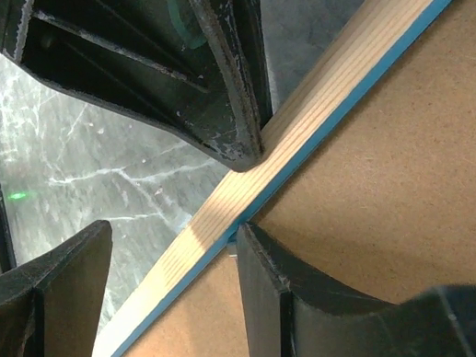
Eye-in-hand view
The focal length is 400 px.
the depth at the brown backing board at (423, 202)? Report lengths in centimeters.
Answer: Approx. 11.0 cm
Which side of the fingers is the brown backing board at (423, 202) on, and how far over? Report lengths in centimeters.
Answer: Right: 7.1 cm
